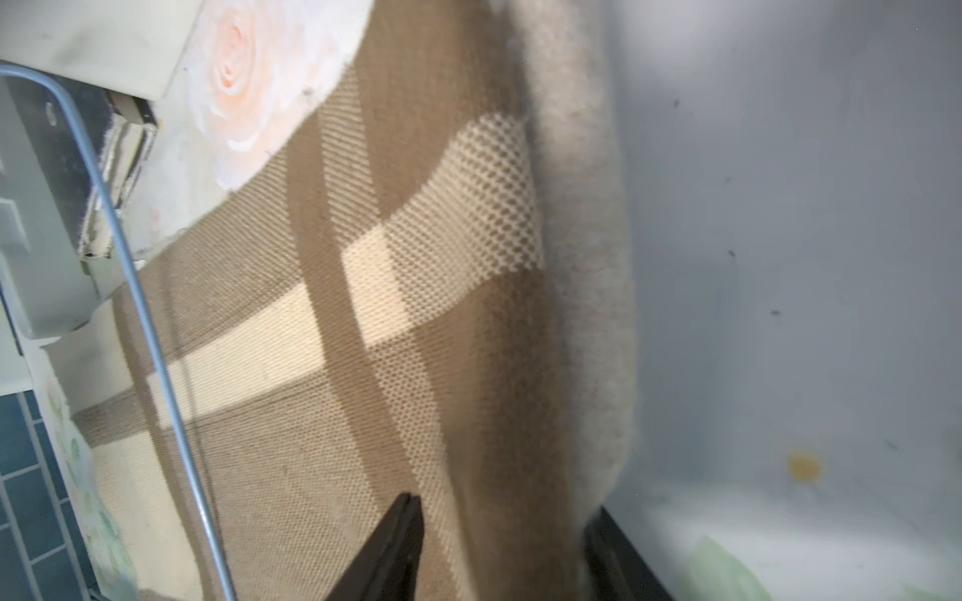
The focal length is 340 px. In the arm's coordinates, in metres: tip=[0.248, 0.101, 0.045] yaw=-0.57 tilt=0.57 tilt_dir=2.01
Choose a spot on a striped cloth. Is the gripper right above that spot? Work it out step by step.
Striped cloth: at (352, 305)
Where the gripper would land: (534, 441)
Error right in the picture: about -0.058 m
Error up in the picture: about 0.047 m
Picture right, in the arm's axes = (cos(yaw), sin(yaw)) = (cos(-0.57), sin(-0.57)) = (0.842, -0.540)
Picture up, in the arm's axes = (-sin(yaw), cos(yaw)) = (0.540, 0.842)
Move = error right * picture right + error up * picture up = -0.058 * (0.842, -0.540) + 0.047 * (0.540, 0.842) = (-0.023, 0.071) m
Target = tip + move = (0.248, 0.101) + (-0.023, 0.071) = (0.225, 0.172) m
Length of the move = sqrt((-0.023)^2 + 0.071^2) = 0.075 m
Lined up (within 0.02 m)? 0.075 >= 0.02, so no
